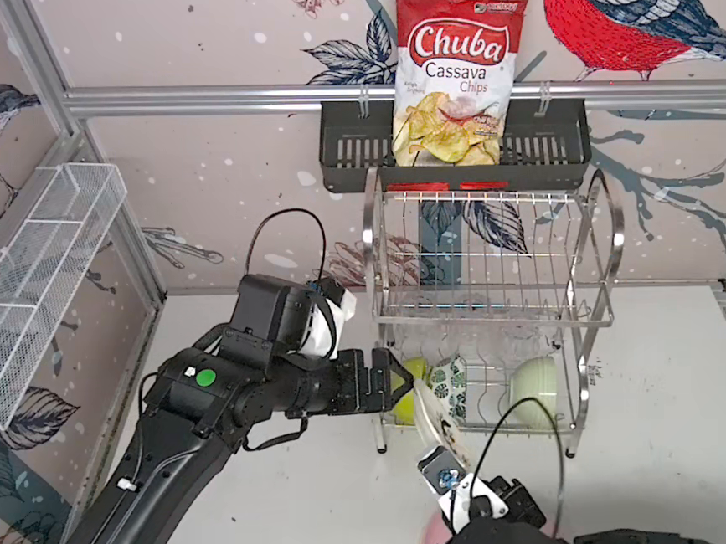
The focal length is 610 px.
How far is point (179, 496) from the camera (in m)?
0.46
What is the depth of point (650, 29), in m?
0.91
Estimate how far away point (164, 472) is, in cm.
44.6
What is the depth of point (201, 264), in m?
1.23
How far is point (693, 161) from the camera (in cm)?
107.3
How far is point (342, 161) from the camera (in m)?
0.95
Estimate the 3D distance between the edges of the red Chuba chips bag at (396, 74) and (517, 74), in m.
0.17
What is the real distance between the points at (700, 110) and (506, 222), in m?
0.37
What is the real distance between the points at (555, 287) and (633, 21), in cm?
41.9
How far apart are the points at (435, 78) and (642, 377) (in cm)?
62.4
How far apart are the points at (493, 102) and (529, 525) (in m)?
0.64
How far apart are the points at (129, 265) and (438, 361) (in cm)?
66.4
